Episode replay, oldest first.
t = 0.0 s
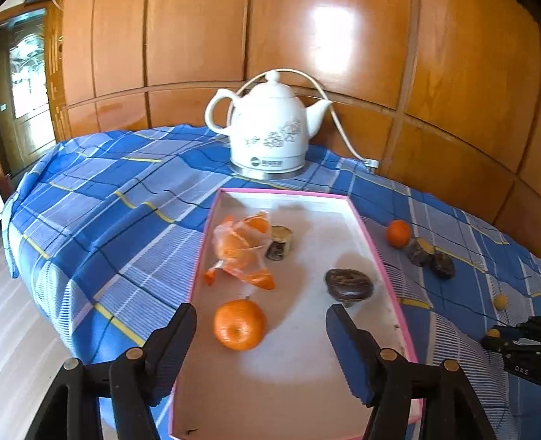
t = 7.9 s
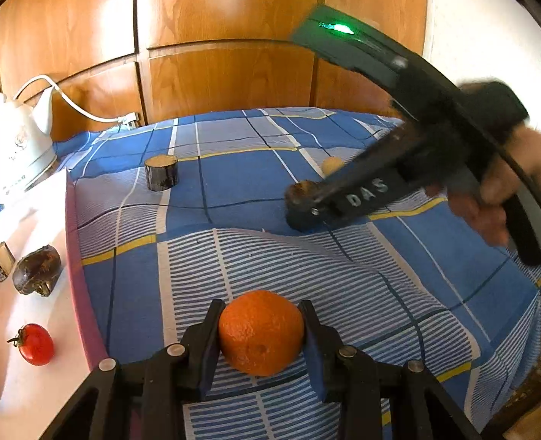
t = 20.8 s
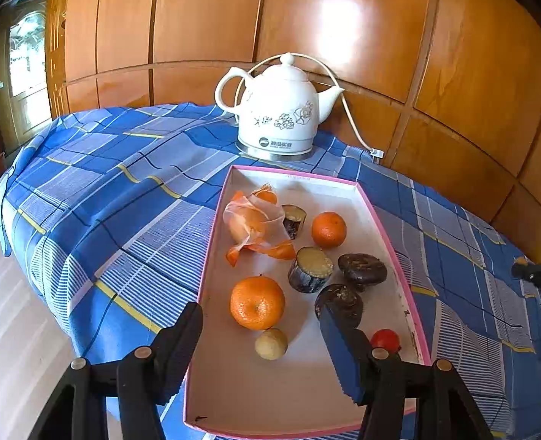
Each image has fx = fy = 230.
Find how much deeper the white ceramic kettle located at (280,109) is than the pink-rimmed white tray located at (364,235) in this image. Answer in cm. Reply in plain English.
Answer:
The distance from the camera to the white ceramic kettle located at (280,109) exceeds that to the pink-rimmed white tray located at (364,235) by 7.5cm.
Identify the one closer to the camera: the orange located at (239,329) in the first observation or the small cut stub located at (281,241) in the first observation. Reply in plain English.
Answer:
Of the orange located at (239,329) in the first observation and the small cut stub located at (281,241) in the first observation, the shallower in depth is the orange.
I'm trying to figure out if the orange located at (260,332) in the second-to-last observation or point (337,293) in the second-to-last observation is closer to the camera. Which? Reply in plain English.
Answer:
Of the orange located at (260,332) in the second-to-last observation and point (337,293) in the second-to-last observation, the lower depth value goes to the orange located at (260,332) in the second-to-last observation.
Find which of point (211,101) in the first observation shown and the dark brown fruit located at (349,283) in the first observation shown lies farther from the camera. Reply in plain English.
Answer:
Of point (211,101) in the first observation shown and the dark brown fruit located at (349,283) in the first observation shown, the more remote from the camera is point (211,101) in the first observation shown.
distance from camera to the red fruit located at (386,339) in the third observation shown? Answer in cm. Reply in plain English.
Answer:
Judging by eye, the red fruit located at (386,339) in the third observation shown is 15.6cm from the camera.
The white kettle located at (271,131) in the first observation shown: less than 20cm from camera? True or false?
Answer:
False
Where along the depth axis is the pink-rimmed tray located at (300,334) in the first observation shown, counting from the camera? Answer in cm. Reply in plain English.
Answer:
The pink-rimmed tray located at (300,334) in the first observation shown sits 18.7cm from the camera.
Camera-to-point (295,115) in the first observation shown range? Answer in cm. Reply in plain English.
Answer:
The z-distance from the camera to point (295,115) in the first observation shown is 37.5cm.
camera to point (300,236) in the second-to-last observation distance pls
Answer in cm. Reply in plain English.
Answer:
Point (300,236) in the second-to-last observation sits 17.9cm from the camera.
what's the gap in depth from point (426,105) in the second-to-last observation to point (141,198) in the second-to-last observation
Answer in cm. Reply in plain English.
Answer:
Depth-wise, point (141,198) in the second-to-last observation exceeds point (426,105) in the second-to-last observation by 13.4cm.
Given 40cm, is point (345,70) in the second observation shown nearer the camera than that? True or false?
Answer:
False
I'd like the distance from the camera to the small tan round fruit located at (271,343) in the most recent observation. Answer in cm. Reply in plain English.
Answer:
The scene depth at the small tan round fruit located at (271,343) in the most recent observation is 14.4cm.
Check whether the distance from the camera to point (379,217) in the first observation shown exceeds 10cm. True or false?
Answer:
True
